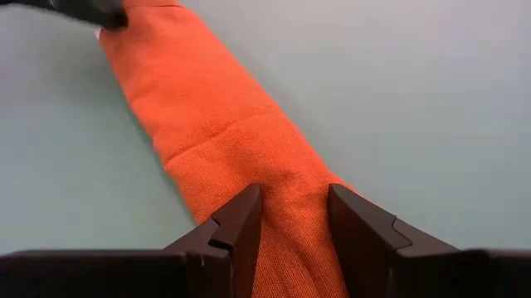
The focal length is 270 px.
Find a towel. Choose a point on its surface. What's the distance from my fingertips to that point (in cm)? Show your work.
Where the fingertips would meet: pixel (293, 195), depth: about 10.9 cm
Towel: pixel (225, 132), depth: about 13.1 cm
Forward = object depth - fingertip depth = 13.1 - 10.9 = 2.2 cm
Right of the fingertips: about -3.1 cm
Down from the fingertips: about -2.7 cm
Straight-line distance = sqrt(forward^2 + right^2 + down^2) = sqrt(2.2^2 + (-3.1)^2 + (-2.7)^2) = 4.7 cm
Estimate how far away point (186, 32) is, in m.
0.16
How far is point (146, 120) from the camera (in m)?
0.15
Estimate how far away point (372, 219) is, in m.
0.07
